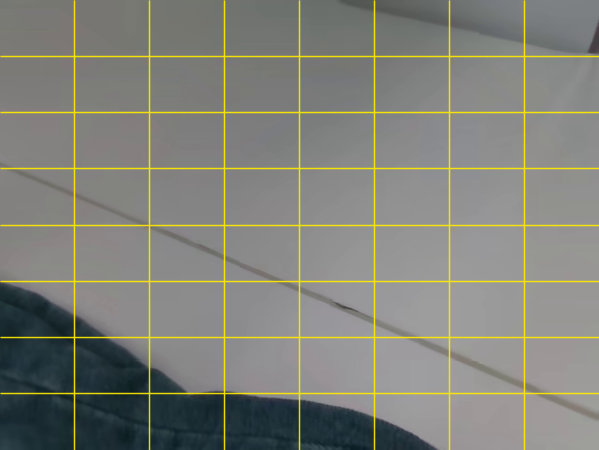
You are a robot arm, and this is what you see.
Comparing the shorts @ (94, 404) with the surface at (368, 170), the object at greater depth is the surface at (368, 170).
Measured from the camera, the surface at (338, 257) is forty centimetres away.
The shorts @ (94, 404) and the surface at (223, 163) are twenty-five centimetres apart.
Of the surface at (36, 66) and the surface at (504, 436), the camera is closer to the surface at (504, 436).
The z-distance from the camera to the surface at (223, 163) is fifty centimetres.
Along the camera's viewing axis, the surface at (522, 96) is sixty-four centimetres out.
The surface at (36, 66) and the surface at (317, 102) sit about thirty-three centimetres from each other.
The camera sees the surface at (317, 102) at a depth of sixty-one centimetres.
